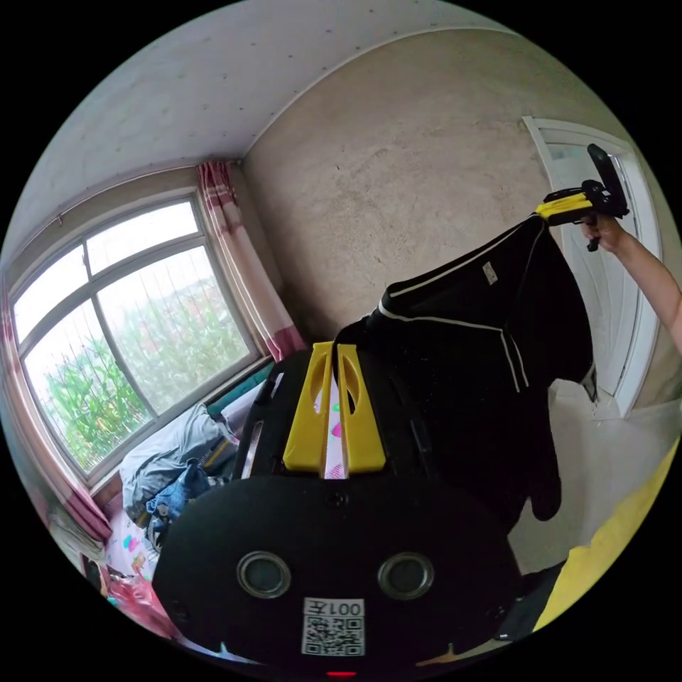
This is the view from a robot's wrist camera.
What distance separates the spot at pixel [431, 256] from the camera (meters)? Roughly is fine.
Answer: approximately 1.2 metres
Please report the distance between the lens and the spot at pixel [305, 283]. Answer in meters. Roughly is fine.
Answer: approximately 2.1 metres
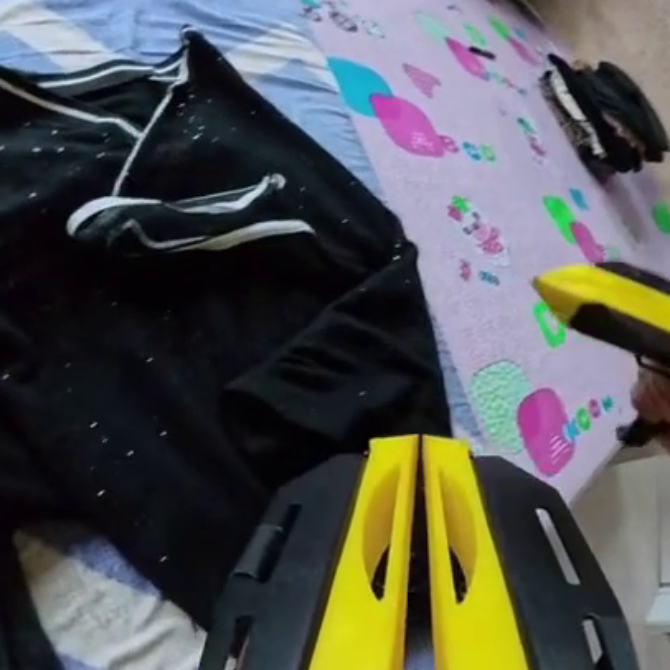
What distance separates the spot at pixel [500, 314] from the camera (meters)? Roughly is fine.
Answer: approximately 0.5 metres
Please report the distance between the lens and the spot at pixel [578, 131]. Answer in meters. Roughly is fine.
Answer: approximately 1.0 metres
